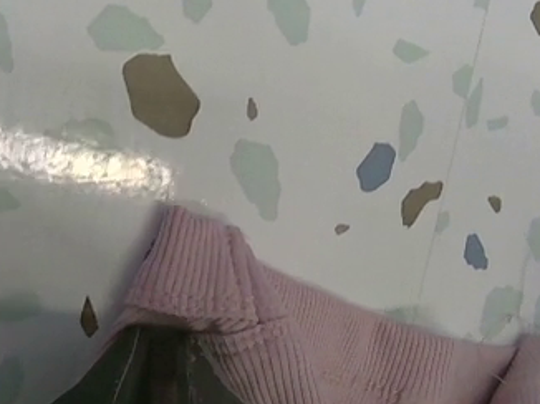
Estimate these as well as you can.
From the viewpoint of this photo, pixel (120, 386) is 4 inches away.
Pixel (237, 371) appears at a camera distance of 6 inches.
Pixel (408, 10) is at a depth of 7 inches.
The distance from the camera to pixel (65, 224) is 5 inches.
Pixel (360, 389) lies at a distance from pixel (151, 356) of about 3 inches.
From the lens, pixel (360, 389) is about 8 inches away.
